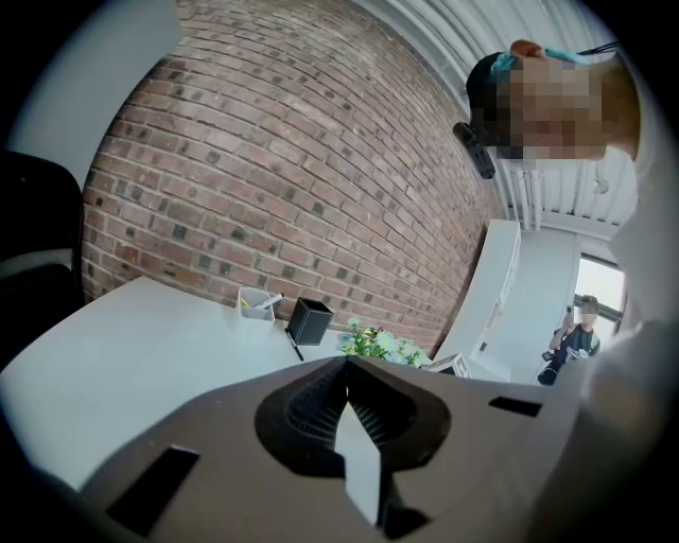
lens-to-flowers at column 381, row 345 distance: 0.237 metres
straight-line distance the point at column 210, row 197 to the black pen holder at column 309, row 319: 0.450 metres
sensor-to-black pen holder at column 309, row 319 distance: 0.426 metres
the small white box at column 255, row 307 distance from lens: 0.408 metres
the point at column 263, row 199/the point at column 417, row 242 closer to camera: the point at column 263, row 199
